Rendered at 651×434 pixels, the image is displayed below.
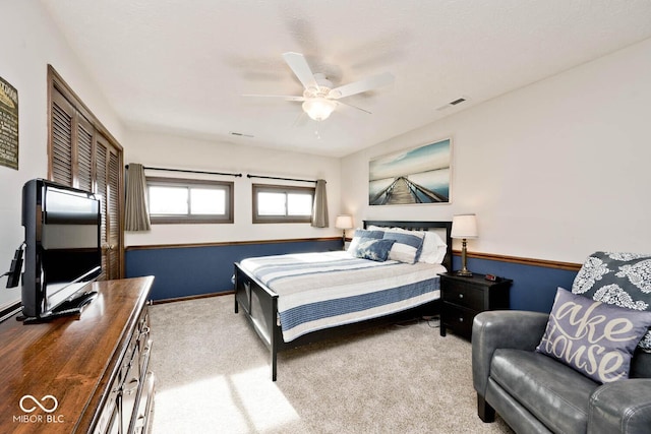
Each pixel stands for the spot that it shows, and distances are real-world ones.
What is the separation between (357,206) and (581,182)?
10.7ft

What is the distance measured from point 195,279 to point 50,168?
2.87m

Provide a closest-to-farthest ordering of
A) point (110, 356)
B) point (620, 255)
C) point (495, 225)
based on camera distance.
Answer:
point (110, 356) < point (620, 255) < point (495, 225)

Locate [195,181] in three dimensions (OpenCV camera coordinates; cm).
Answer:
(-209, -57, 432)

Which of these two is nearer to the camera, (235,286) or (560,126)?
(560,126)

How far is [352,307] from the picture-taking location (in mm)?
2594

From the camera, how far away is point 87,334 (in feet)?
3.33

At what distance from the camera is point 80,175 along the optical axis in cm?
232

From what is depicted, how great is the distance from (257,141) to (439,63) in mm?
3037

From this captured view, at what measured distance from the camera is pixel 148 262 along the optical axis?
3.97 meters

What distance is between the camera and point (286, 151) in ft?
16.5

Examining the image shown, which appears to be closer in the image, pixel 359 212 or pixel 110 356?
pixel 110 356

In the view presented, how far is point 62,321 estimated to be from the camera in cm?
112

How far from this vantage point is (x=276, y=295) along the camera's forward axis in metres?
2.25

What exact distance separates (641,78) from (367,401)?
3.11 m

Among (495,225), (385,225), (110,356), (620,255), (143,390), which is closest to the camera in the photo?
(110,356)

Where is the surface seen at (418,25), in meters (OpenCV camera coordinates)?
(0.63, -1.29, 1.81)

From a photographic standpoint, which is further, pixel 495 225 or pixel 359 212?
pixel 359 212

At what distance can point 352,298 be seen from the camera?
2.61 meters

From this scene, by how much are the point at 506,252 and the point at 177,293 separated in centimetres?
446

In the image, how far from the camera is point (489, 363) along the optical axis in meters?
1.66

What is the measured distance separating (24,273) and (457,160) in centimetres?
373

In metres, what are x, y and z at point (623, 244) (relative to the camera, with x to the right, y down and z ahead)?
(2.30, 0.21, 2.07)
